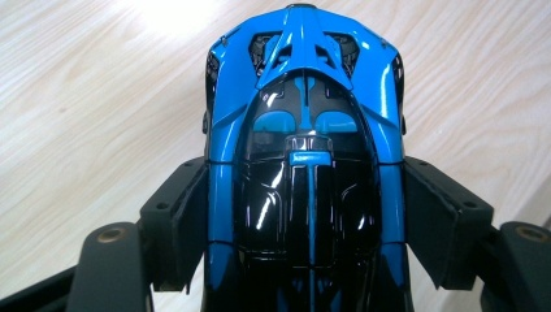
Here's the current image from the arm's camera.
### Less than 0.12 m from the camera: is that where the blue toy car at x=306, y=130 is?
yep

### How far away does the spot at pixel x=317, y=263 sit from the point where this was shot (meters)? Round it.
0.07 m

### Along the viewing direction, how far away is the spot at pixel x=529, y=69 (meters)? Round it.
0.20 m

### How far does the camera sit from the spot at pixel x=96, y=131 (meters)? Round it.
0.19 m

